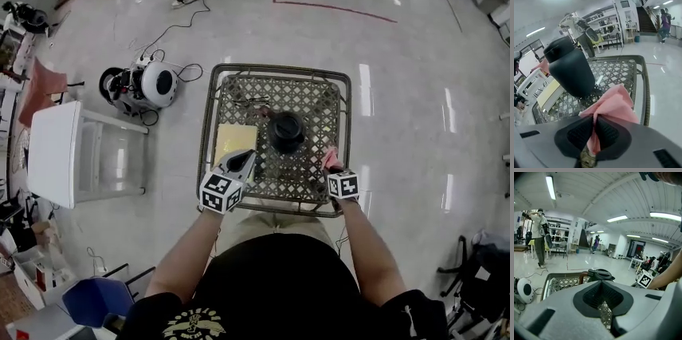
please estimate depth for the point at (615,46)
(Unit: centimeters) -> 250.1
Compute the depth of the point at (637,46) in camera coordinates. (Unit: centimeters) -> 196.1
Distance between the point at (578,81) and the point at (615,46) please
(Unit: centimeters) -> 296.8
